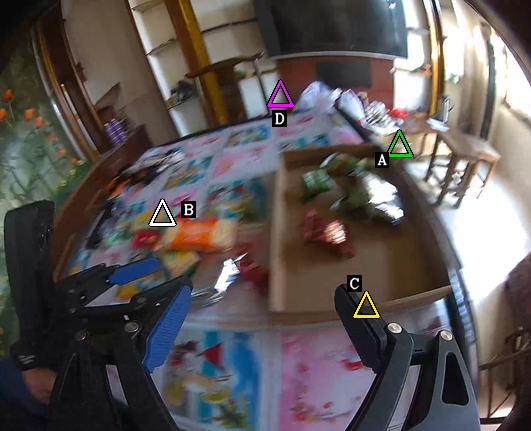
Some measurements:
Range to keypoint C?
19.7 cm

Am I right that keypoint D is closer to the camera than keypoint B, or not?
No

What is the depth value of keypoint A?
129.2 cm

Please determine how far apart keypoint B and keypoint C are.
38.0 cm

